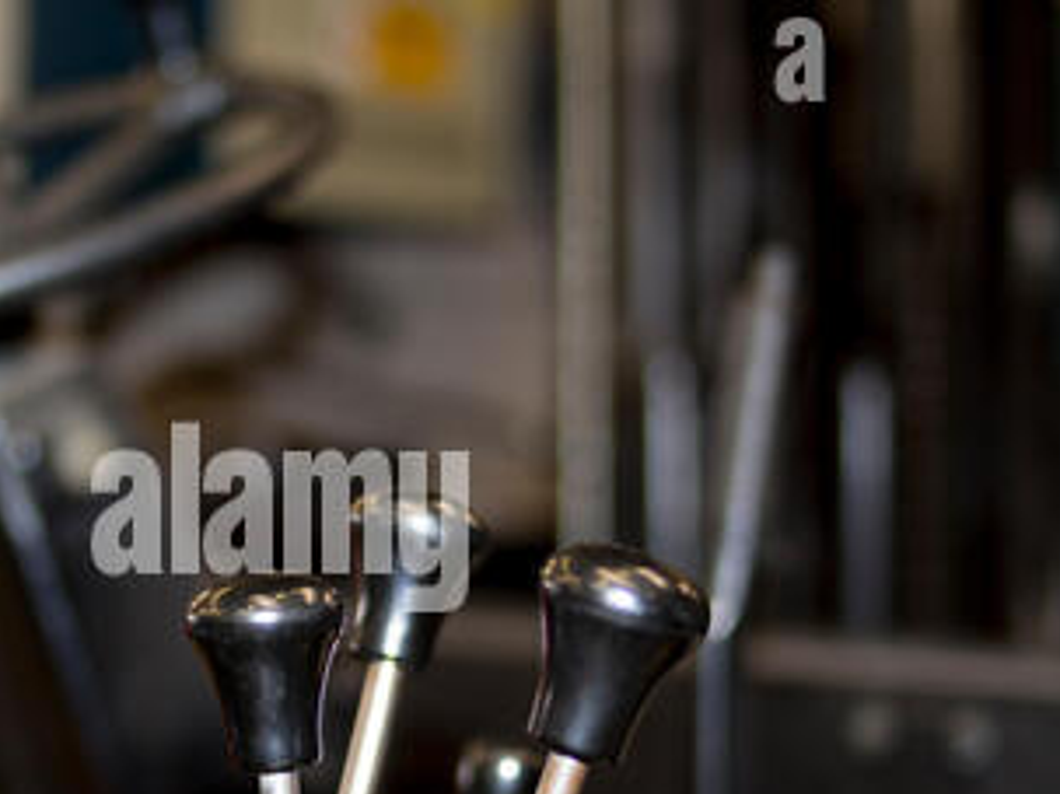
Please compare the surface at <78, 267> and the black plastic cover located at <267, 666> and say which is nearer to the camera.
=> black plastic cover located at <267, 666>
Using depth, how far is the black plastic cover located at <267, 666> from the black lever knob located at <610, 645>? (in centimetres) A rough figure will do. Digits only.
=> 9
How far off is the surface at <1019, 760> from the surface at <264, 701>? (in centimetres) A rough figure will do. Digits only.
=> 72
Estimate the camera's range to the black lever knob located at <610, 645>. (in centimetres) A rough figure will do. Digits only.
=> 62
